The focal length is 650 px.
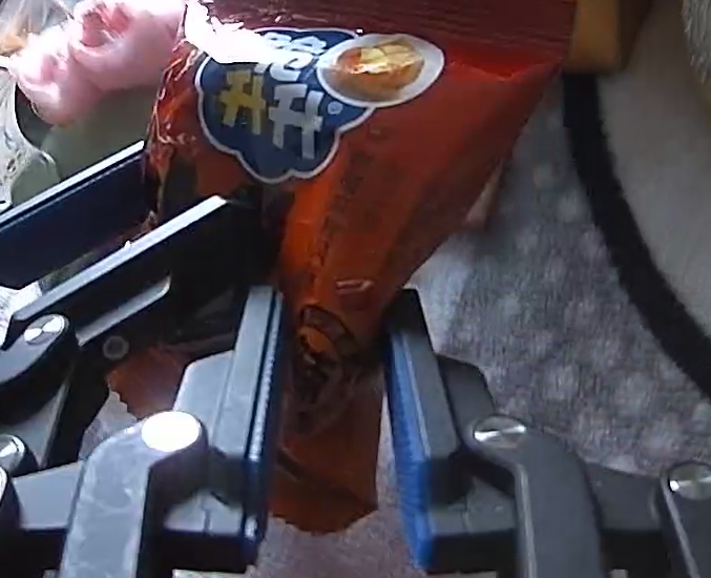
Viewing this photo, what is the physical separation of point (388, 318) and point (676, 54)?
4.56 inches

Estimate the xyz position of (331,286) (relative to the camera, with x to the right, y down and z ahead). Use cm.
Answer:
(-0.4, 0.0, 11.4)

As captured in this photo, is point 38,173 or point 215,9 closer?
point 215,9

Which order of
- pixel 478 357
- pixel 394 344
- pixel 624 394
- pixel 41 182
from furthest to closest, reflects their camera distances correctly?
pixel 41 182 → pixel 478 357 → pixel 624 394 → pixel 394 344

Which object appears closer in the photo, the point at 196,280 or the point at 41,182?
the point at 196,280

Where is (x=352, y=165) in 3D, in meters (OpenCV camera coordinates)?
(-0.001, -0.022, 0.113)

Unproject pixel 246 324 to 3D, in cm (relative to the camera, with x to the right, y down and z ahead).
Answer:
(-1.8, 0.6, 10.4)

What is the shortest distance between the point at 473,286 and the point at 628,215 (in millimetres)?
44

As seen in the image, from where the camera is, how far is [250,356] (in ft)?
0.32

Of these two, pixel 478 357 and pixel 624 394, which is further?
pixel 478 357

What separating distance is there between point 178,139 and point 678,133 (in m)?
0.12

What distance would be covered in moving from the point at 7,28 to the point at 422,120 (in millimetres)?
910

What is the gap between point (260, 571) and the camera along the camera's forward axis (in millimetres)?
164

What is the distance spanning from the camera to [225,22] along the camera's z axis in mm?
137

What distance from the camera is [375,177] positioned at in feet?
0.37

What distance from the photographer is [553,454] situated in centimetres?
7.6

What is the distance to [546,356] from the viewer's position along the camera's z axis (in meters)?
0.15

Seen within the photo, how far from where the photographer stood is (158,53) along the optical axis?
0.635 feet

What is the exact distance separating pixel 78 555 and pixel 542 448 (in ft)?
0.18

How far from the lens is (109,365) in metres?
0.11

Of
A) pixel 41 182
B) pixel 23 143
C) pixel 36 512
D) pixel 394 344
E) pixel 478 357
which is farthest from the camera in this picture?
pixel 23 143

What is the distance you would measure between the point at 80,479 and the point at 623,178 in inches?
5.56

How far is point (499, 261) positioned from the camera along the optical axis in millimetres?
166
